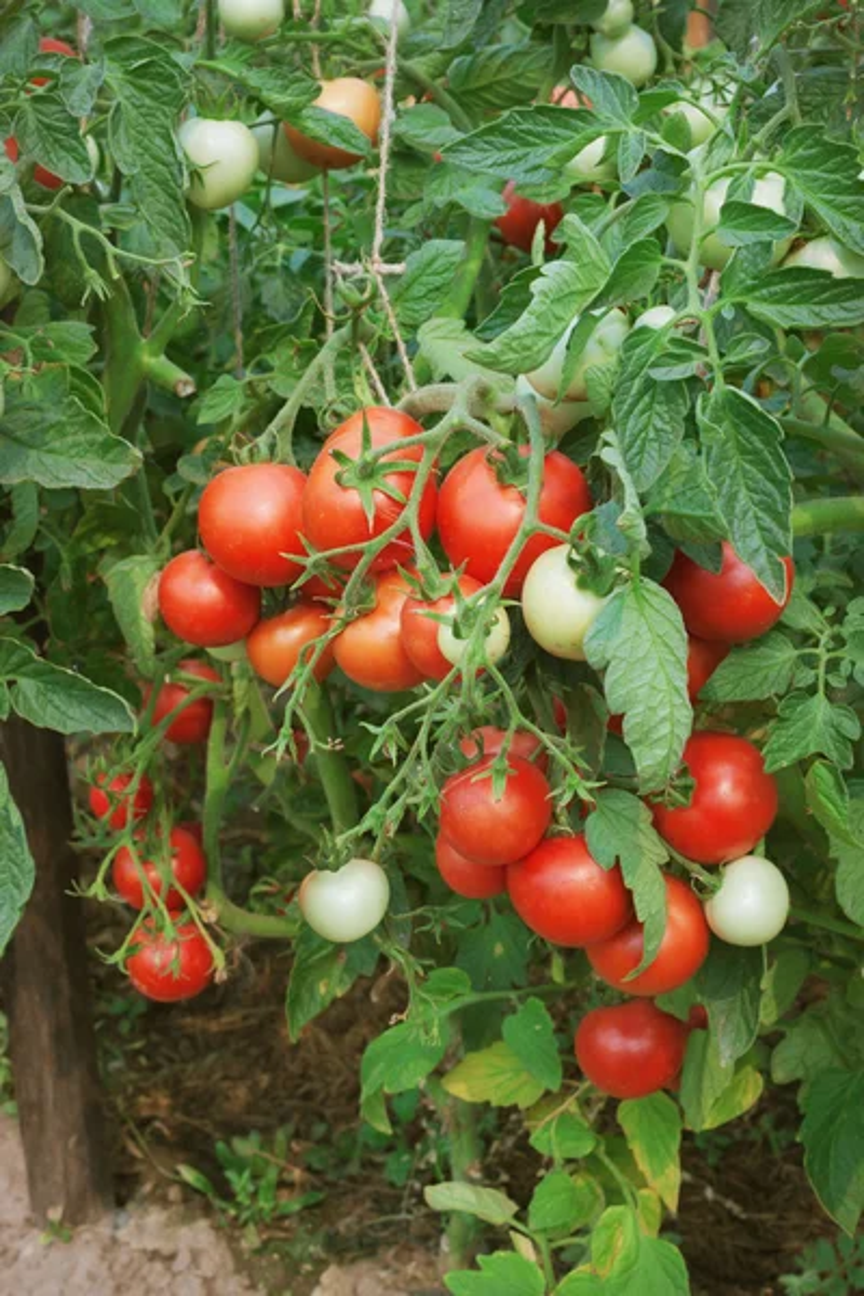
Q1. If I'm looking through this camera, how far away is the green leaf located at (x=750, y=482)? A rough figure will do. Reply in plain English.
A1. Maybe 90 cm.

Q2. How far apart, point to point, are the green leaf located at (x=750, y=482) and the unripe white tomato located at (x=711, y=219)? A rough figure will do. Reply in plain English.
A2. It's about 14 cm.

Q3. Taking 46 cm as the threshold, is the unripe white tomato located at (x=711, y=219) beyond it from the camera?
A3. yes

Q4. Estimate the distance from the camera to the red tomato located at (x=346, y=502). A rough figure will do. Reply in plain English.
A4. The red tomato located at (x=346, y=502) sits about 99 cm away.

Q5. depth from camera for the spot at pixel (x=538, y=891)
A rough figure will do. Reply in plain English.
A5. Approximately 105 cm.

Q6. Could you estimate how far the spot at pixel (x=1, y=865) is from the camera? A rough figure will do. Reply in plain English.
A6. 109 cm, roughly.

Q7. Is the distance from the camera to the spot at pixel (x=407, y=165) smaller than the distance from the camera to the spot at pixel (x=849, y=299)?
A7. no

Q8. I need the actual distance from the red tomato located at (x=346, y=502) to the spot at pixel (x=538, y=891), not the on-screen one. A rough figure will do. Reply in plain English.
A8. About 22 cm, straight-line.

